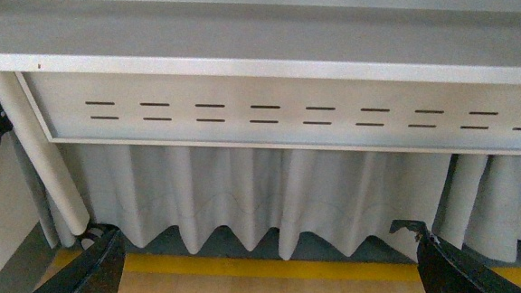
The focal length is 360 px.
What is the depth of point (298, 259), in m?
0.84
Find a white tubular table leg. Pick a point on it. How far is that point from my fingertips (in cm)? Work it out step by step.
Where the fingertips would meet: at (262, 233), depth ≈ 10.2 cm
White tubular table leg: at (43, 154), depth ≈ 60.6 cm
Ahead = object depth − fingertip depth = 60.6 − 10.2 = 50.4 cm
Right of the fingertips ≈ -32.5 cm
Down from the fingertips ≈ -2.6 cm
Distance = √(ahead² + right² + down²) = √(50.4² + (-32.5)² + (-2.6)²) = 60.0 cm
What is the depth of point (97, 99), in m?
0.56
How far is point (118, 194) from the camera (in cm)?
72.7
